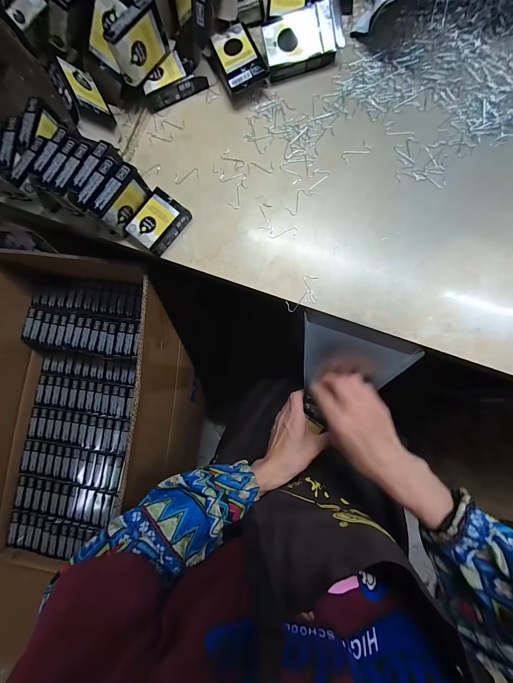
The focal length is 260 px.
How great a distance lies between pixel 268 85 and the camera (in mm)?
359

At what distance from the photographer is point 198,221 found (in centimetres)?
35.1

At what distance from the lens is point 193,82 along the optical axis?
358 mm

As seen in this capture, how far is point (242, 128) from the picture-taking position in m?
0.355

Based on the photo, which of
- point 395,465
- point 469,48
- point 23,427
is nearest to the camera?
point 395,465

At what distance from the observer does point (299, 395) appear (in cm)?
39.8

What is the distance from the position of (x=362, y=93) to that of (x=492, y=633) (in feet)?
1.963

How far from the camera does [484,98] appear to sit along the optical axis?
1.048ft

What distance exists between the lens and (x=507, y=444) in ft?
1.802

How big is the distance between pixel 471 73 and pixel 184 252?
0.425 m

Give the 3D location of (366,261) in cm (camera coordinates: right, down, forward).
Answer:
(13.6, -9.9, 32.1)

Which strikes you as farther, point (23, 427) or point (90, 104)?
point (23, 427)

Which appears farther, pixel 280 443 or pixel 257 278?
pixel 280 443

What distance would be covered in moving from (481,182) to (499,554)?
1.300 ft

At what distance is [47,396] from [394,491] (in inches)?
27.57

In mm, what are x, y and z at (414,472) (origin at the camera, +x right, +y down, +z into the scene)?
(174, 145, 287)

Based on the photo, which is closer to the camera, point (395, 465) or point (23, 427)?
point (395, 465)

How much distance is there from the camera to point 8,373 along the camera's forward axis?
0.538 m

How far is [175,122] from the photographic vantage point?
36.9 cm

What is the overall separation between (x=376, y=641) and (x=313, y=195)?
44.3 centimetres

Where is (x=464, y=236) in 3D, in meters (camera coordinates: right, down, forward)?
(0.249, -0.126, 0.312)

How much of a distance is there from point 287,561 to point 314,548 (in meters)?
0.026

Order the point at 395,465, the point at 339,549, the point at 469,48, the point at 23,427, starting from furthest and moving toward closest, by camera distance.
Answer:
the point at 23,427 → the point at 469,48 → the point at 395,465 → the point at 339,549
